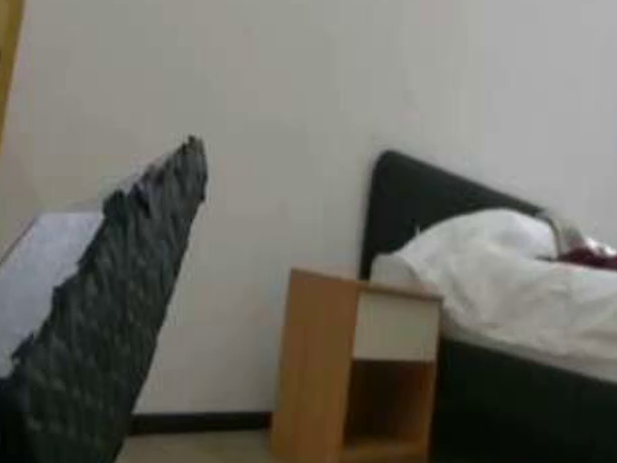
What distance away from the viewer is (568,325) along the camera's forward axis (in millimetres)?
1788

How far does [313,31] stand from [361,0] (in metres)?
0.250

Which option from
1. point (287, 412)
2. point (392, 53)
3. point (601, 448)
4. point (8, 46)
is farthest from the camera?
point (392, 53)

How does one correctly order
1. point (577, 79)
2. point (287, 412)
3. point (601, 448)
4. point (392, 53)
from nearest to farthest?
point (601, 448) < point (287, 412) < point (392, 53) < point (577, 79)

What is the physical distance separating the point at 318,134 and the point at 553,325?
3.233 ft

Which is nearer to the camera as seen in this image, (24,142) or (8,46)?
(8,46)

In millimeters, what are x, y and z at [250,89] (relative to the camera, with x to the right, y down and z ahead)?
(-182, -356, 2203)

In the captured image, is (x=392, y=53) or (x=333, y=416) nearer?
(x=333, y=416)

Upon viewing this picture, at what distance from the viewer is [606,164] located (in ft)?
11.702

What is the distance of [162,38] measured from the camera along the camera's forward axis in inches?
79.55

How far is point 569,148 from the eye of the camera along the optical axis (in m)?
3.328

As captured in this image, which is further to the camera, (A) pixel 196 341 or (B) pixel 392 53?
(B) pixel 392 53

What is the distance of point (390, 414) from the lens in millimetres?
2162

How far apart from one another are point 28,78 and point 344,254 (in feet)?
3.765

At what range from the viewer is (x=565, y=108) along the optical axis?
3.281 m

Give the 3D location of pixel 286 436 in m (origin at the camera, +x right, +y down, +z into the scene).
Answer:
(-0.053, 0.454, 2.021)

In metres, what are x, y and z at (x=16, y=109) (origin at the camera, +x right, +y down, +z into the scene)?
(-0.731, -0.241, 1.805)

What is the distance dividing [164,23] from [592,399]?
1485mm

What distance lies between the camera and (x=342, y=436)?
2.030 metres

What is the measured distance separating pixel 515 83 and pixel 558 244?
796mm

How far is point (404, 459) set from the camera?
203.7 cm

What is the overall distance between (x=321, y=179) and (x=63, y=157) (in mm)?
868

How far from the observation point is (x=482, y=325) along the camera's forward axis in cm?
201.5
